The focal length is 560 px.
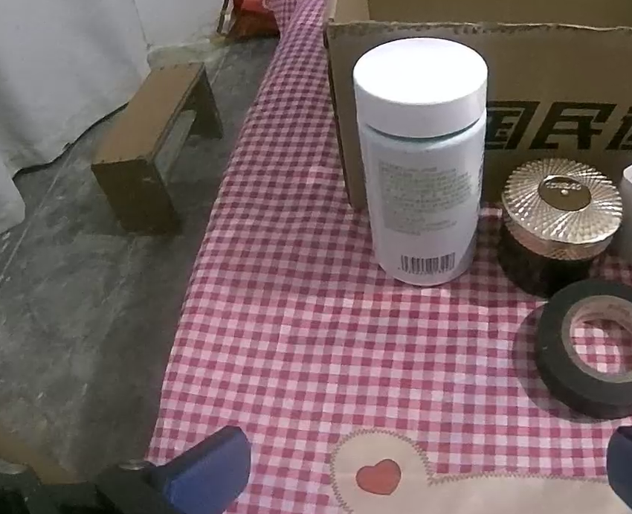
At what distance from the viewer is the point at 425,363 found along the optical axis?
23.8cm

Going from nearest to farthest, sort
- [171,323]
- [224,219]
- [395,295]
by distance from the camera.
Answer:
1. [395,295]
2. [224,219]
3. [171,323]

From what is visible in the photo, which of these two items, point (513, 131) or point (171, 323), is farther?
point (171, 323)

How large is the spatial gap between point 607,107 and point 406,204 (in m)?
0.113

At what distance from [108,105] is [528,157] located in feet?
4.306

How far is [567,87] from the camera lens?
22.8cm

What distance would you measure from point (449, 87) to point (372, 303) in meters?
0.114

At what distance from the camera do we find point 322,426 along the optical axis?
22.8cm

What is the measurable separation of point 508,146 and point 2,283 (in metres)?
1.100

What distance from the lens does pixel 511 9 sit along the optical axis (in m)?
0.406

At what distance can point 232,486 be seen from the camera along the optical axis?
124 millimetres

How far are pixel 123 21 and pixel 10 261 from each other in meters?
0.668

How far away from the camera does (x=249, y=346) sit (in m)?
0.262

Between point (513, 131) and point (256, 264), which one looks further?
point (256, 264)

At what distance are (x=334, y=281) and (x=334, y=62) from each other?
107mm

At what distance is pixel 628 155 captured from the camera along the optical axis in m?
0.255

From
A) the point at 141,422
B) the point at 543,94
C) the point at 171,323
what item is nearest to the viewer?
the point at 543,94

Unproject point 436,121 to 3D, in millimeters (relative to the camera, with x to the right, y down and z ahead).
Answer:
(42, -49, 193)

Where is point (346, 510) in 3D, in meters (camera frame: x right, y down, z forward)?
(0.009, 0.099, 0.202)

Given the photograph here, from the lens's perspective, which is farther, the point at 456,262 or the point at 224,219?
the point at 224,219

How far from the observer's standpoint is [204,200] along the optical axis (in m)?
1.079

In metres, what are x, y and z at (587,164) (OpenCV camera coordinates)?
(0.140, -0.051, 0.263)

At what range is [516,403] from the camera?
0.218 m
